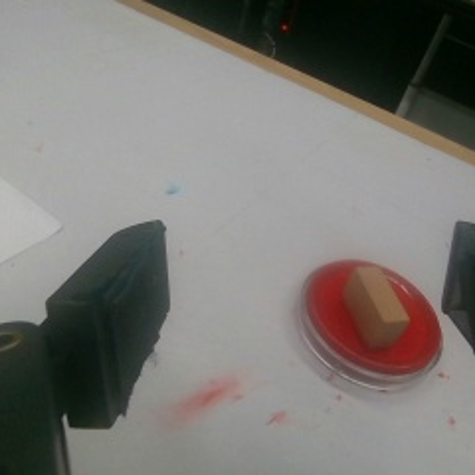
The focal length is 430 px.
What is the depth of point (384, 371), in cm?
20.6
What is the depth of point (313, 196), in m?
0.33
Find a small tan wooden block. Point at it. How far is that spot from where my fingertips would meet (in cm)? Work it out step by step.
Where the fingertips would meet: pixel (306, 262), depth ~ 11.2 cm
Small tan wooden block: pixel (373, 305), depth ~ 20.9 cm
Ahead = object depth - fingertip depth = 20.9 - 11.2 = 9.7 cm
Right of the fingertips ~ 4.0 cm
Down from the fingertips ~ 2.7 cm
Total distance = sqrt(ahead**2 + right**2 + down**2) = sqrt(9.7**2 + 4.0**2 + 2.7**2) = 10.8 cm
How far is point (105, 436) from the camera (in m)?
0.17
